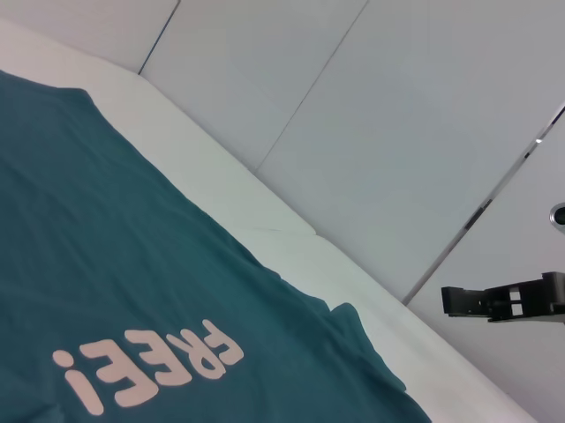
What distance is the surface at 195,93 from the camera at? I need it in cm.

116.8 cm

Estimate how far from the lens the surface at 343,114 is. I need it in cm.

100.5 cm

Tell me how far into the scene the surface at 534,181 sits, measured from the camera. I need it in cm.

83.7 cm

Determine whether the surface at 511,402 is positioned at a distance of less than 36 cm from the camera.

nope

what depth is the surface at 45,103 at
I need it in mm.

691 mm

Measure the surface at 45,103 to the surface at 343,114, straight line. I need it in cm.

52.6 cm

